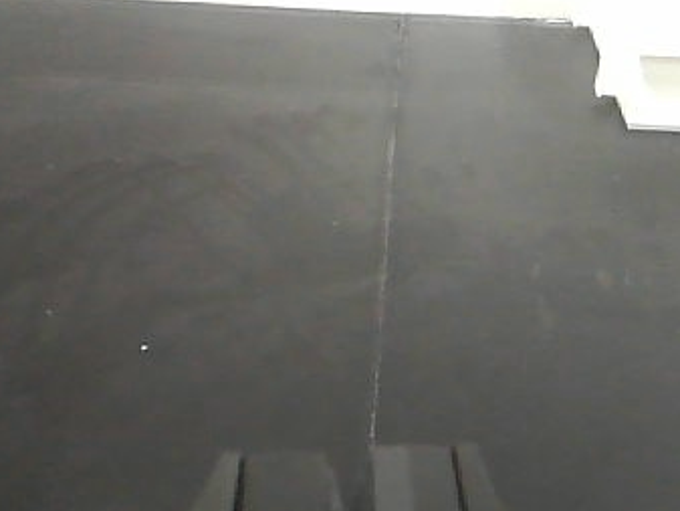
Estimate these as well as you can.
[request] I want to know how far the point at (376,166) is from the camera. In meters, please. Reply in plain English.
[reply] The point at (376,166) lies at roughly 0.537 m from the camera.
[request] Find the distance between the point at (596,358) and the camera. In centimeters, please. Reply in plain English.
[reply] The distance from the camera to the point at (596,358) is 39.5 cm.
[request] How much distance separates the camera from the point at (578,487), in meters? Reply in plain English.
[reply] The point at (578,487) sits 0.333 m from the camera.
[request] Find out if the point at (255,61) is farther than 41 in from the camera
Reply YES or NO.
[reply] NO.
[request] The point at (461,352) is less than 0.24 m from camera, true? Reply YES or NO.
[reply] NO.
